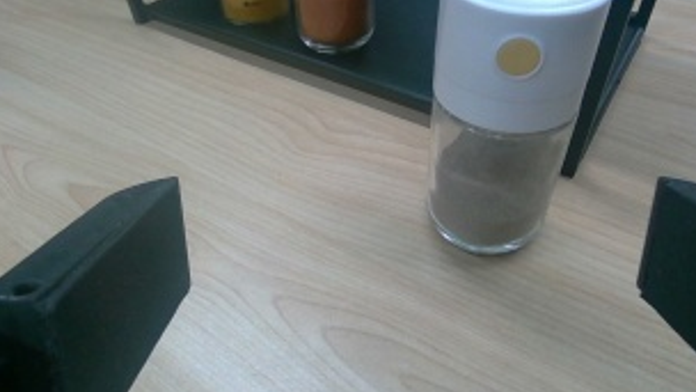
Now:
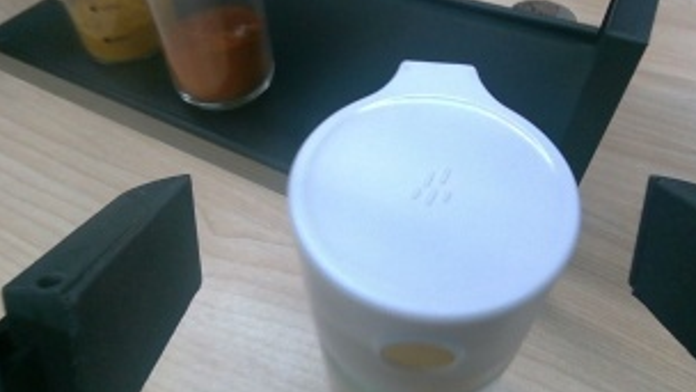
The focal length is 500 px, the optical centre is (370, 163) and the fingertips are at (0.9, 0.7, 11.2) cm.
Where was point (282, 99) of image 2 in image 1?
[377, 50]
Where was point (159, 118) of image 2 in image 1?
[281, 61]
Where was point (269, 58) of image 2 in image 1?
[371, 19]
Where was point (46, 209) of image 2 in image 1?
[200, 112]
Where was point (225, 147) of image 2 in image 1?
[333, 80]
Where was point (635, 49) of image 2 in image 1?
out of view
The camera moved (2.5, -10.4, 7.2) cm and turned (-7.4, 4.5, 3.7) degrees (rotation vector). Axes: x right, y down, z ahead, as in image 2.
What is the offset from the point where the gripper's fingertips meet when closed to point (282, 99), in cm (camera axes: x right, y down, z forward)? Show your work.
In image 1: (377, 50)
Lens distortion: small
Corrected for the turn = (377, 50) rotated by (7.4, -4.5, -3.7) degrees = (327, -20)
Parallax in y = -20 - 99 = -119 px
Pixels from centre = -20 - 163 = -183 px
Depth = (focal length × move down - pixels from centre × move ahead) / parallax = (500 × (-10.4) - (-183) × 7.2) / (-119) = (-5200 - (-1317.6)) / (-119) = -3882.4 / (-119) = 32.6 cm
Right of the camera = (x - centre x) × depth / focal length = (282 - 370) × 32.6 / 500 = -5.7 cm
Down from the camera = (y - centre y) × depth / focal length = (99 - 163) × 32.6 / 500 = -4.2 cm
Offset = (right, down, depth) - fingertips = (-5.7, -4.2, 32.6) - (0.9, 0.7, 11.2) = (-6.6, -4.9, 21.4) cm
Between the fingers? no
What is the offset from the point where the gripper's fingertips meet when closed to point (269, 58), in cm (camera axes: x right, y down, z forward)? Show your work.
In image 1: (371, 19)
Lens distortion: small
Corrected for the turn = (371, 19) rotated by (7.4, -4.5, -3.7) degrees = (319, -53)
Parallax in y = -53 - 58 = -111 px
Pixels from centre = -53 - 163 = -216 px
Depth = (focal length × move down - pixels from centre × move ahead) / parallax = (500 × (-10.4) - (-216) × 7.2) / (-111) = (-5200 - (-1555.2)) / (-111) = -3644.8 / (-111) = 32.8 cm
Right of the camera = (x - centre x) × depth / focal length = (269 - 370) × 32.8 / 500 = -6.6 cm
Down from the camera = (y - centre y) × depth / focal length = (58 - 163) × 32.8 / 500 = -6.9 cm
Offset = (right, down, depth) - fingertips = (-6.6, -6.9, 32.8) - (0.9, 0.7, 11.2) = (-7.5, -7.6, 21.6) cm
Between the fingers? no
